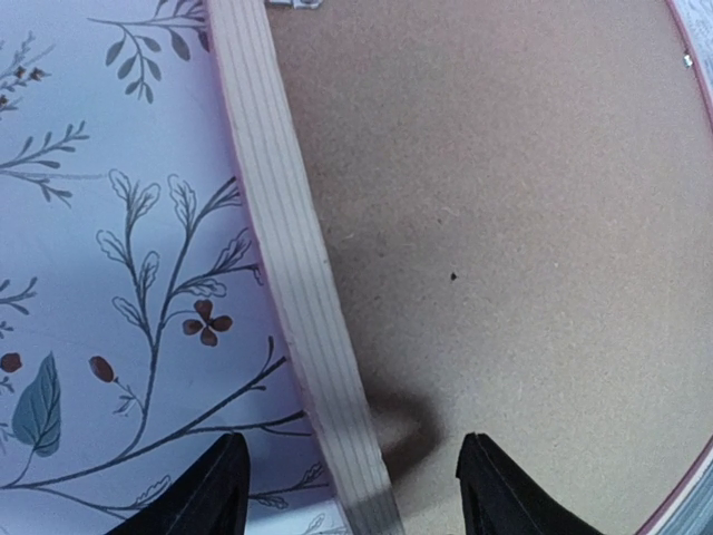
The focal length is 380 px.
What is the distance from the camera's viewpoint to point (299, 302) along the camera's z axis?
3.47 inches

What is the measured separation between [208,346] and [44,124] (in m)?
0.080

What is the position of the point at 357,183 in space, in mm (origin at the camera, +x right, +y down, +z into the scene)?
(1, -22, 105)

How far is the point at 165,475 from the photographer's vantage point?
88 mm

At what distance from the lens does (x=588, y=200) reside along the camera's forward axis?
133 millimetres

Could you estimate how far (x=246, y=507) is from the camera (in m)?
0.093

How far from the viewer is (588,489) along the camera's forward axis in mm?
133

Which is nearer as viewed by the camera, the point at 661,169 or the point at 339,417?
the point at 339,417

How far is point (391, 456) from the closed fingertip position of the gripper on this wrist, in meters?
0.019

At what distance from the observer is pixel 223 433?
94 mm

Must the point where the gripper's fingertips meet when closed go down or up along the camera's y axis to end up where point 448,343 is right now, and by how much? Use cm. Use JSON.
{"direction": "up", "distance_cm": 2.7}

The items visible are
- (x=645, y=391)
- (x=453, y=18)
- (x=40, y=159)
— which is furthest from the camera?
(x=645, y=391)

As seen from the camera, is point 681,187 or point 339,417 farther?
point 681,187

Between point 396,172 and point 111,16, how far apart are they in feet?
0.335

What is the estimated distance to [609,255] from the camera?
136 millimetres

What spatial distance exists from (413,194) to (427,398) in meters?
0.062

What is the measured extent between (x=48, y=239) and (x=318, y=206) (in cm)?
7.6

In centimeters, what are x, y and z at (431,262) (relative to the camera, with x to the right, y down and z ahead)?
(2.3, 0.0, 11.2)

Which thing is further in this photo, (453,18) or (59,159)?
(453,18)

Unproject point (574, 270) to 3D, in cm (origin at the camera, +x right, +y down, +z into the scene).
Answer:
(8.5, 0.3, 12.9)

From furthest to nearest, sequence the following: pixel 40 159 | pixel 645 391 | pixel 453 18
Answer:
pixel 645 391, pixel 453 18, pixel 40 159

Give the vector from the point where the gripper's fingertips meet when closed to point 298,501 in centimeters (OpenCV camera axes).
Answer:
(-1.7, 2.1, 0.7)

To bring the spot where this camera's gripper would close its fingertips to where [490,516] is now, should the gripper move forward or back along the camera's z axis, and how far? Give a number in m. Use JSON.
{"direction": "back", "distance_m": 0.020}

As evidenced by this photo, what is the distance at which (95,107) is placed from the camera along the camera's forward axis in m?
0.083

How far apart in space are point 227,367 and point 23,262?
6.6 cm

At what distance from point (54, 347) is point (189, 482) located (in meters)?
0.054

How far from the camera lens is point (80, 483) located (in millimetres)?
79
